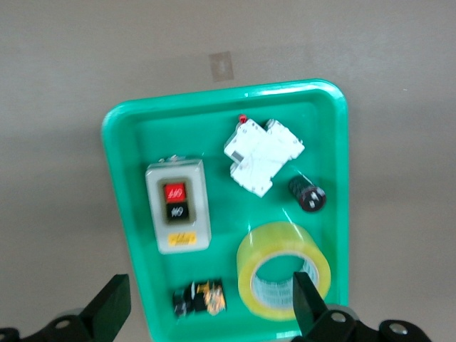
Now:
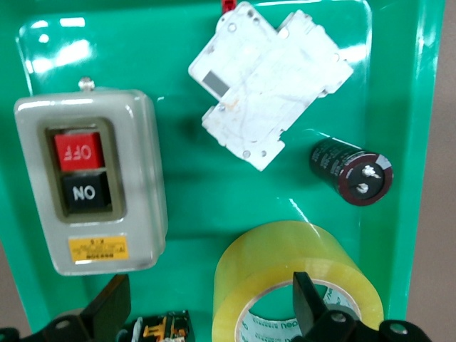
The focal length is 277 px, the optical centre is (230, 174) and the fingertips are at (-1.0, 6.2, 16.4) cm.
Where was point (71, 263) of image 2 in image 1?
[168, 247]
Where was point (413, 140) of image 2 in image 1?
[340, 177]
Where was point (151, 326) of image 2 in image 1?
[201, 284]
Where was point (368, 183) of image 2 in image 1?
[314, 203]
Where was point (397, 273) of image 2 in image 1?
[339, 250]
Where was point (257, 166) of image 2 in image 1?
[259, 195]
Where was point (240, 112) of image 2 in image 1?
[249, 168]
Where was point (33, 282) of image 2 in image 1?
[141, 260]
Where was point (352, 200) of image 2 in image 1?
[308, 211]
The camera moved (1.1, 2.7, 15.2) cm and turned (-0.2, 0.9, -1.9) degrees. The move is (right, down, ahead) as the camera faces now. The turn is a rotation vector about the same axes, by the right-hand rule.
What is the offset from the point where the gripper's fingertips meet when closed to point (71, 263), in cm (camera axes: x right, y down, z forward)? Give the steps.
In image 1: (168, 247)
Lens distortion: small
Without the rotation = (168, 247) rotated by (0.2, -0.9, 1.9) degrees = (161, 244)
Disparity in x = 161 - 71 = 90 px
Pixels from centre = 161 - 230 = -69 px
Depth = (focal length · move right - pixels from centre · move ahead) / disparity = (277 · 1.1 - (-69) · 15.2) / 90 = (304.7 - (-1048.8)) / 90 = 1353.5 / 90 = 15.0 cm
Right of the camera ≈ -8.6 cm
Down from the camera ≈ 5.0 cm
From the fingertips = (right, down, depth) - fingertips = (-8.6, 5.0, 15.0) - (-1.0, 6.2, 16.4) = (-7.6, -1.2, -1.4) cm
If I closed now, would that point be between the fingertips? no
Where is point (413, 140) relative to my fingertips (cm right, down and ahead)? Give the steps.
In image 1: (340, 177)
Lens distortion: small
Without the rotation = (340, 177) rotated by (0.2, -0.9, 1.9) degrees = (335, 180)
Disparity in x = 335 - 413 = -78 px
Pixels from centre = 335 - 230 = 105 px
Depth = (focal length · move right - pixels from centre · move ahead) / disparity = (277 · 1.1 - 105 · 15.2) / (-78) = (304.7 - 1596) / (-78) = -1291.3 / (-78) = 16.6 cm
Right of the camera ≈ 11.1 cm
Down from the camera ≈ -2.0 cm
From the fingertips = (right, down, depth) - fingertips = (11.1, -2.0, 16.6) - (-1.0, 6.2, 16.4) = (12.1, -8.2, 0.2) cm
If I closed now, would that point be between the fingertips? no
